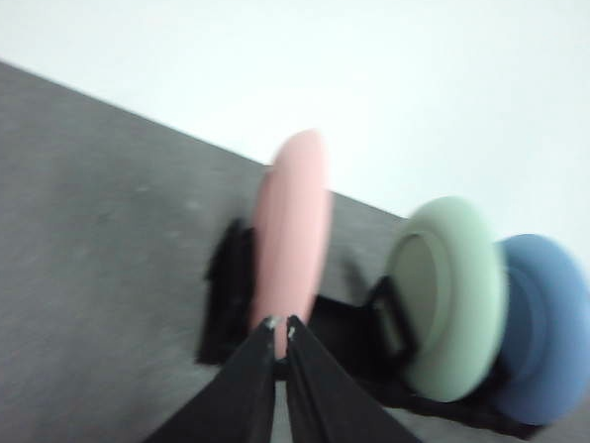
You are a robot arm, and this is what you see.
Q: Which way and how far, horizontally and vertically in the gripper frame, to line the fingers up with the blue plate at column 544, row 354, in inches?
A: The alignment correction needed for the blue plate at column 544, row 354 in the gripper frame is 9.6 inches right and 7.5 inches down.
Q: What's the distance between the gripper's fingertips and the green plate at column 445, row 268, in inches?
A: That's about 12.1 inches.
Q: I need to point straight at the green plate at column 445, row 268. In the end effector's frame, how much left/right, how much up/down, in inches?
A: The gripper should go 5.6 inches right and 4.1 inches down.
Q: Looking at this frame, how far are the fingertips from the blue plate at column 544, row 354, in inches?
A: My estimate: 15.5 inches.
